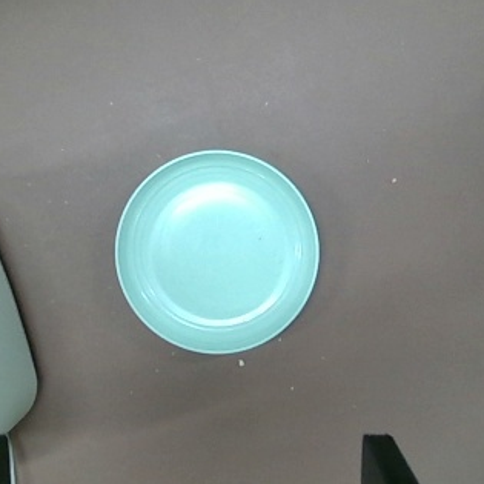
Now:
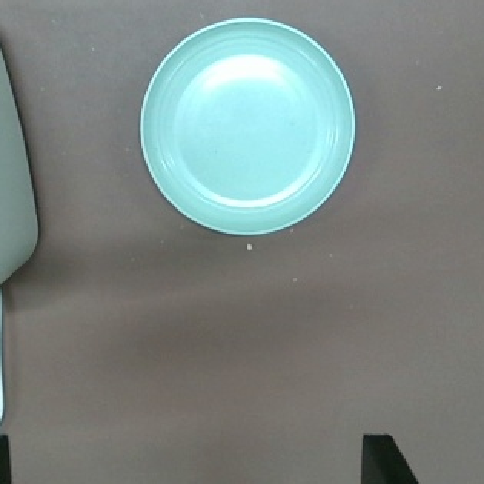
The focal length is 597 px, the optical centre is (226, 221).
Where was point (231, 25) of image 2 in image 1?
[185, 160]
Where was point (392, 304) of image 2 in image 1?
[396, 398]
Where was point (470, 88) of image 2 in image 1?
[424, 175]
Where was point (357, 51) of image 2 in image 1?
[308, 161]
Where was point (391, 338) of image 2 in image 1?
[402, 433]
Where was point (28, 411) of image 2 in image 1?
out of view
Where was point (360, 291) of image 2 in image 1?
[360, 389]
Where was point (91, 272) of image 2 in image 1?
[94, 411]
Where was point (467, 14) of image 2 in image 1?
[405, 109]
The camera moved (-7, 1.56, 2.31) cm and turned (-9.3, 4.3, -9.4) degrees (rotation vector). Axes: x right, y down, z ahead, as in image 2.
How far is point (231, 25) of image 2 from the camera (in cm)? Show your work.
Match in image 1: (185, 160)
Lens distortion: small
With the camera's turn undone = (185, 160) rotated by (9.3, -4.3, 9.4) degrees = (157, 49)
Shift in x = 157 - 231 = -74 px
Pixels from centre = 157 - 226 = -69 px
Depth = (focal length * move right - pixels from centre * move ahead) / shift = (597 * (-7) - (-69) * 2.31) / (-74) = (-4179 - (-159.39)) / (-74) = -4019.61 / (-74) = 54.3 cm
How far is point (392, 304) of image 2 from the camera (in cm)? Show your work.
Match in image 1: (396, 398)
Lens distortion: small
With the camera's turn undone = (396, 398) rotated by (9.3, -4.3, 9.4) degrees = (322, 315)
Shift in x = 322 - 392 = -70 px
Pixels from centre = 322 - 226 = 96 px
Depth = (focal length * move right - pixels from centre * move ahead) / shift = (597 * (-7) - 96 * 2.31) / (-70) = (-4179 - 221.76) / (-70) = -4400.76 / (-70) = 62.9 cm
